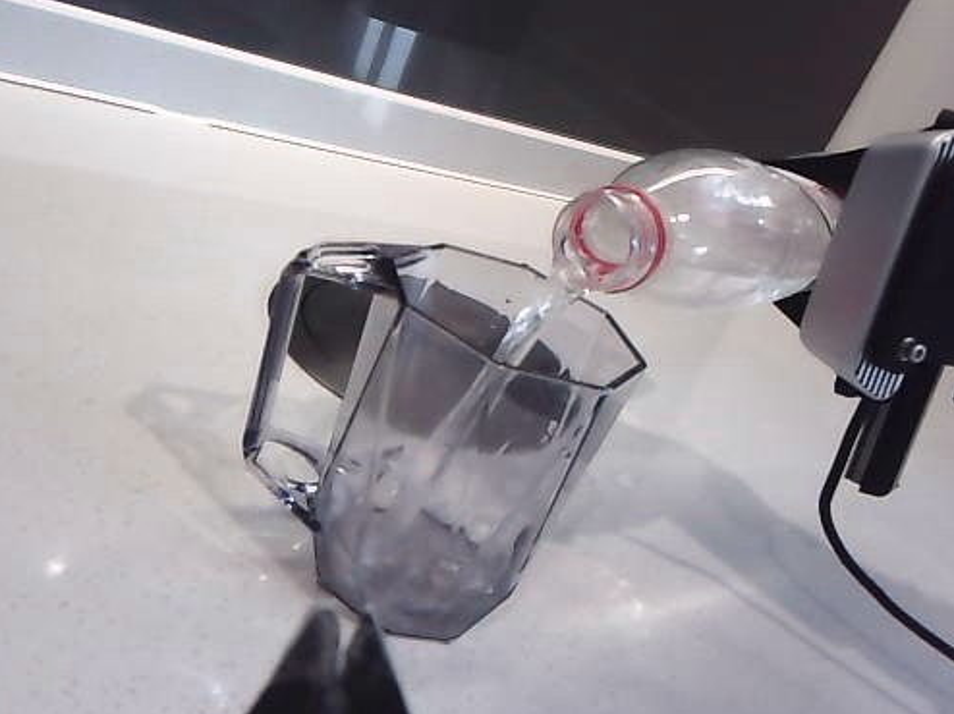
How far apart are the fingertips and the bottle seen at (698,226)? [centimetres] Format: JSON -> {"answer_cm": 21}
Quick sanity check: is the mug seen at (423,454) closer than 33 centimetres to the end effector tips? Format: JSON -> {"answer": true}
